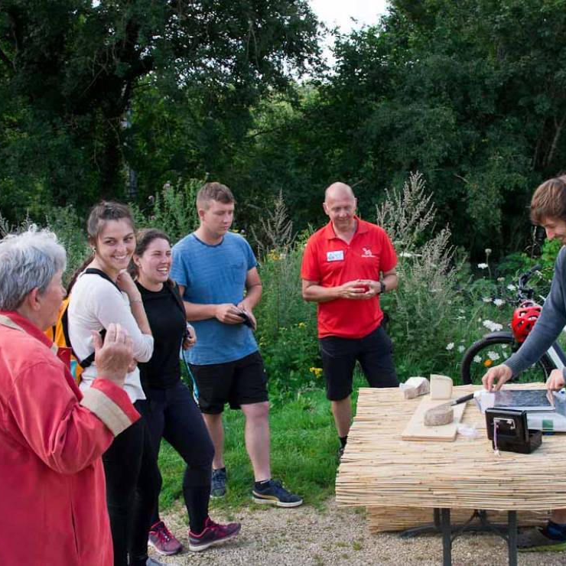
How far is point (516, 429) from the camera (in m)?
2.547
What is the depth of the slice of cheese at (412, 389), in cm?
332.6
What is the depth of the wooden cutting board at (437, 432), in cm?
280.1
